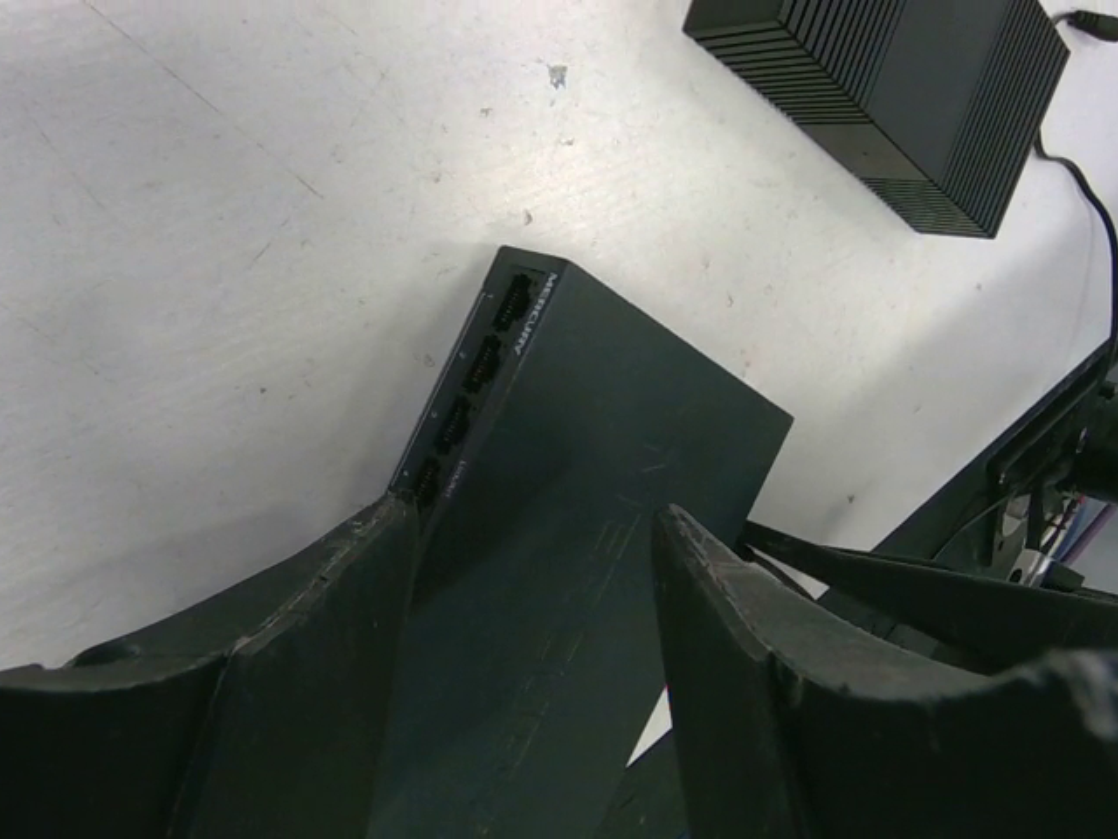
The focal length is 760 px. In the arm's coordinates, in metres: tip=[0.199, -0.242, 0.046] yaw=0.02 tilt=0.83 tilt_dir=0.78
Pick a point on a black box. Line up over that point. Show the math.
Black box: pixel (912, 83)
Where the gripper would land: (496, 493)
Error right in the picture ≈ 0.133 m
Error up in the picture ≈ 0.085 m
Picture right, in the arm's axes = (cos(yaw), sin(yaw)) = (cos(0.02), sin(0.02)) = (1.000, 0.020)
Picture up, in the arm's axes = (-sin(yaw), cos(yaw)) = (-0.020, 1.000)
Move = error right × picture right + error up × picture up = 0.133 × (1.000, 0.020) + 0.085 × (-0.020, 1.000) = (0.131, 0.088) m
New position = tip + move = (0.199, -0.242) + (0.131, 0.088) = (0.330, -0.154) m
Length of the move = √(0.131² + 0.088²) = 0.158 m
Lined up before the move (within 0.02 m)? 0.158 ≥ 0.02, so no
